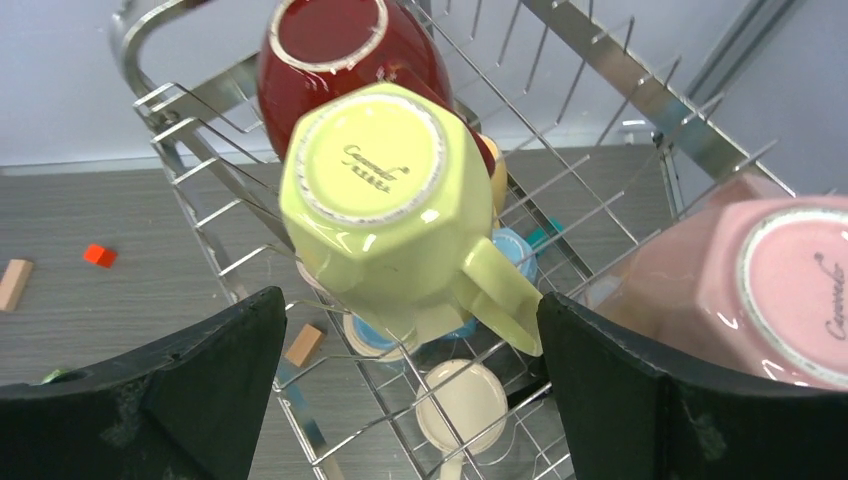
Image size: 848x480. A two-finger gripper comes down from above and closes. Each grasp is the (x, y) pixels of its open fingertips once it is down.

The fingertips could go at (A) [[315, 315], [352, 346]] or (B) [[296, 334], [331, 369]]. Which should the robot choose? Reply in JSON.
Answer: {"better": "B", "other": "slips"}

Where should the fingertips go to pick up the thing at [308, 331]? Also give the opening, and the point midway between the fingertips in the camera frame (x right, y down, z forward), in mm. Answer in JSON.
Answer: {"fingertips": [[304, 383], [328, 324]], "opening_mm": 79, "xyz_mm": [-131, 140, 558]}

